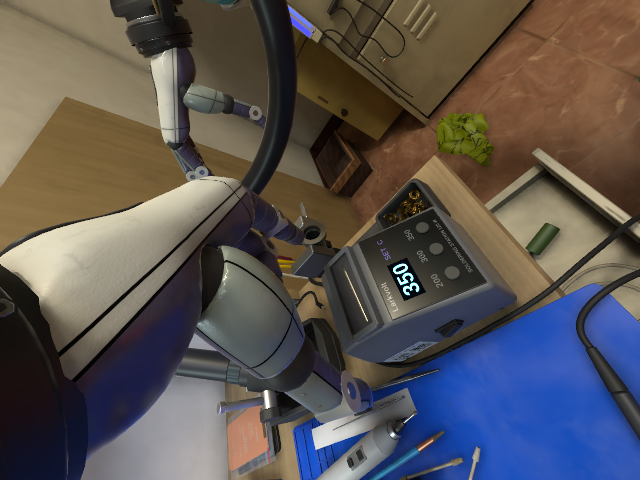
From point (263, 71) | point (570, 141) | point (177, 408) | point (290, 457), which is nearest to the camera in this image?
point (290, 457)

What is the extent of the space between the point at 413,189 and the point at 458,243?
11.5 cm

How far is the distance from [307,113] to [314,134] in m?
0.15

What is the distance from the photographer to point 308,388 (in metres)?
0.10

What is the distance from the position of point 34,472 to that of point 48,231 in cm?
4.7

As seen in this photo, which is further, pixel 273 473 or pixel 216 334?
pixel 273 473

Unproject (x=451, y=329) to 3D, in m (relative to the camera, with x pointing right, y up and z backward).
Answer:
(0.101, -0.069, -0.208)

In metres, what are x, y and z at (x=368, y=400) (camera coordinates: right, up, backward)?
(0.023, -0.077, -0.130)

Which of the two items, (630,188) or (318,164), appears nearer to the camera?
(630,188)

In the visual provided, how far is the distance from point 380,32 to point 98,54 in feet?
4.02

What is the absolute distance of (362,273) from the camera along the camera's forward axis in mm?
212

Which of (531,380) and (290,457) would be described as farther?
(290,457)

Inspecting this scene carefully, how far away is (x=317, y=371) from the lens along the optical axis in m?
0.10

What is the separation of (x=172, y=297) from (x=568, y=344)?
0.24 metres

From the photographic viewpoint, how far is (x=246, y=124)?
159.7 centimetres

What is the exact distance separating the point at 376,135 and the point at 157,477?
1.43 m

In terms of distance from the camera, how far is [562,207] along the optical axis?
0.28m

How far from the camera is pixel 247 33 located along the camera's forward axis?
1.32 meters

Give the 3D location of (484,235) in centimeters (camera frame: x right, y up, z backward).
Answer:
(14.7, 0.4, -24.2)

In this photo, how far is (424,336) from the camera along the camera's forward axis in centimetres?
22.4

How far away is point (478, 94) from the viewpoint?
1075mm

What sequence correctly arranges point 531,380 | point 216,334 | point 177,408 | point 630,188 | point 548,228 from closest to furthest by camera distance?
point 216,334 → point 531,380 → point 548,228 → point 177,408 → point 630,188

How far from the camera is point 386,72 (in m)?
1.01
